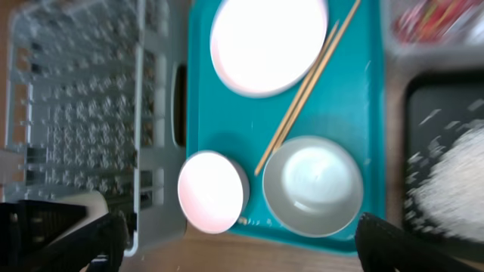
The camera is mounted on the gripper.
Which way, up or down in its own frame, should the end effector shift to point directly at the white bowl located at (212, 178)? down
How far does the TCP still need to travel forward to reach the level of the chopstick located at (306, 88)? 28 cm
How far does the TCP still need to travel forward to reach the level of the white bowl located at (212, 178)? 27 cm
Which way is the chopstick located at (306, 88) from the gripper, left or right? right
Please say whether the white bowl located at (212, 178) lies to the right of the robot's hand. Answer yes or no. no
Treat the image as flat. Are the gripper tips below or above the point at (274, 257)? above
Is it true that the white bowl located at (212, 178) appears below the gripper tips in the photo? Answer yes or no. no
